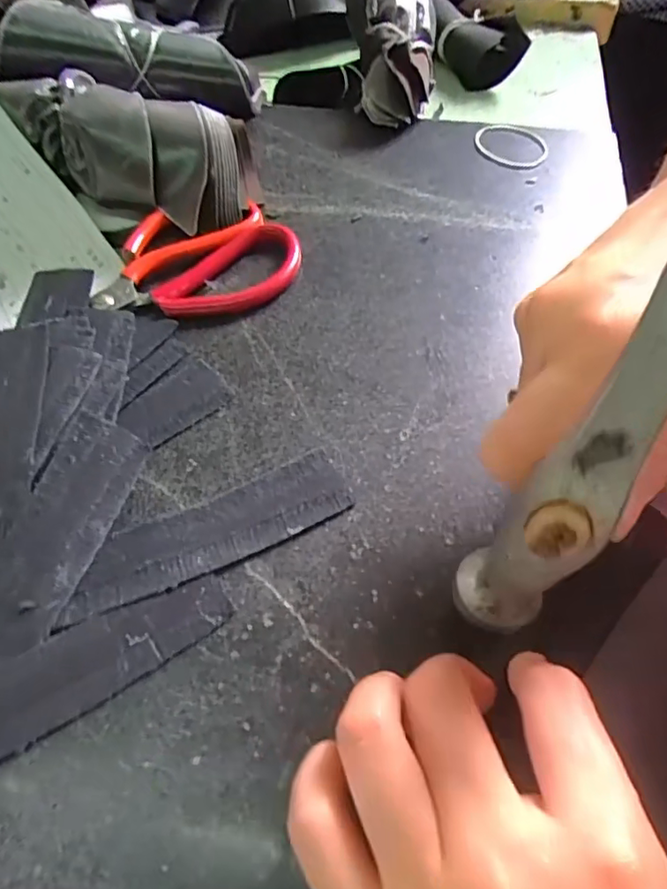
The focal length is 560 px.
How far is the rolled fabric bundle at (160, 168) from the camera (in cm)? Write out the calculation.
Opposite edges: (61, 143), (259, 182)
Real size ≈ 12.7 cm
Size in the image = √((259 − 61)² + (182 − 143)²) = 202 px
Depth = focal length × real size / size in the image = 560 × 12.7 / 202 = 35.2 cm
